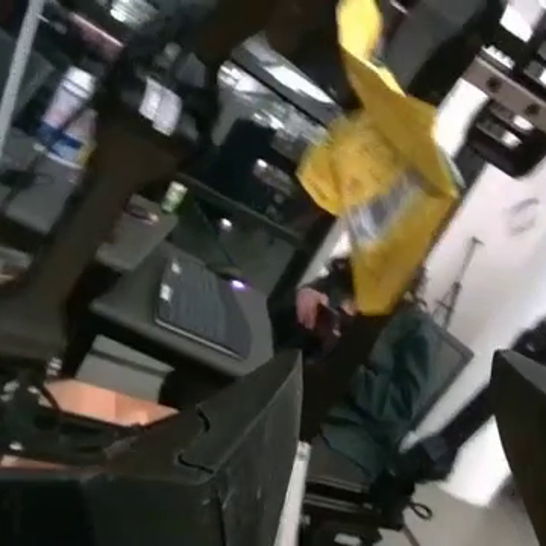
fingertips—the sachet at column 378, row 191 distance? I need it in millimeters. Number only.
38
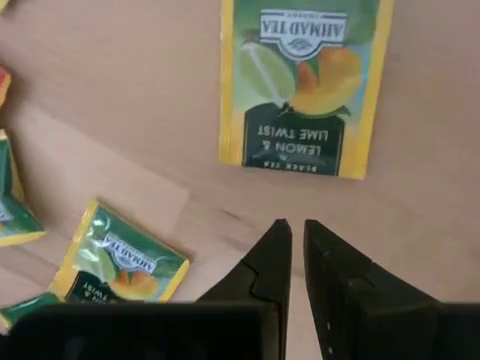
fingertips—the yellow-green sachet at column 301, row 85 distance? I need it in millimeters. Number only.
64
